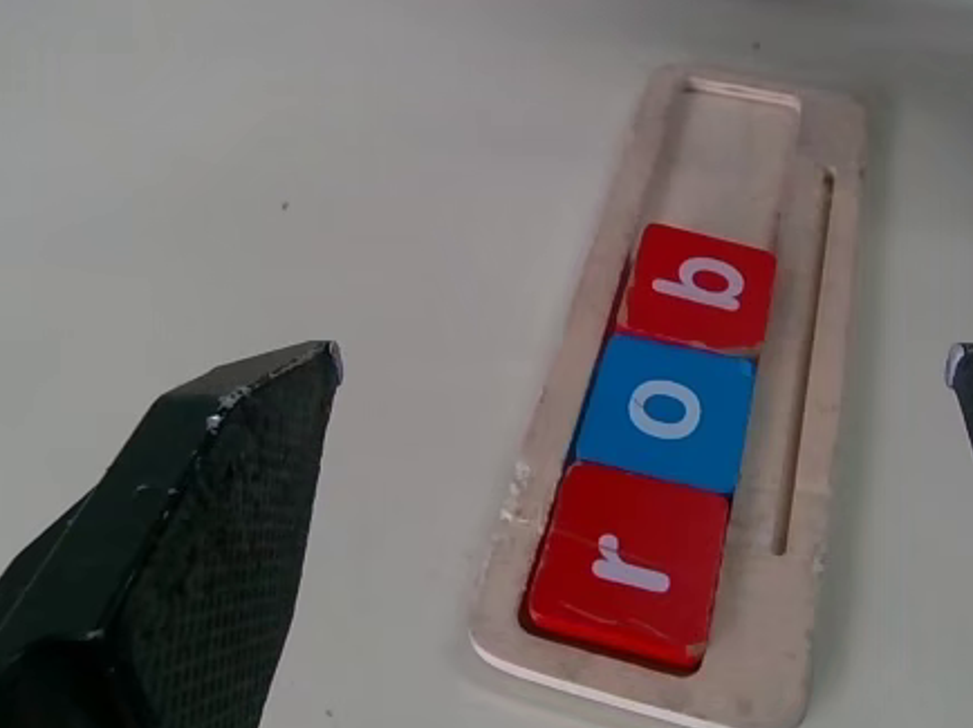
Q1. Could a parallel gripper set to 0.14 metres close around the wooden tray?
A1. Yes

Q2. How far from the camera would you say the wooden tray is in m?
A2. 0.177 metres

